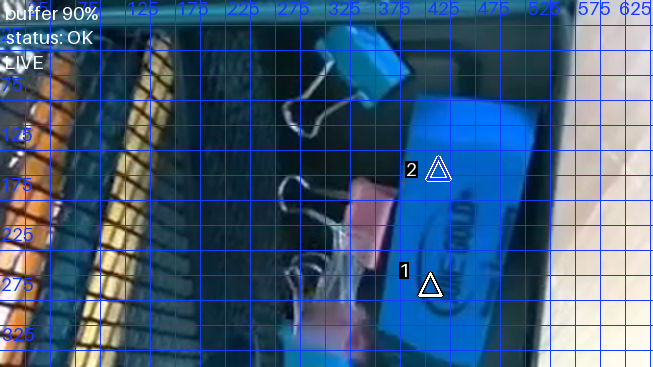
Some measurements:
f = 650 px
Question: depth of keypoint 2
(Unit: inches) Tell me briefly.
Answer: Around 4.9 in.

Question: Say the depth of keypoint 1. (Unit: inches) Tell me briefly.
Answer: Roughly 5.2 in.

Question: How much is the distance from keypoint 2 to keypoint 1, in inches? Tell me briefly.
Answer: Roughly 0.9 in in a straight line.

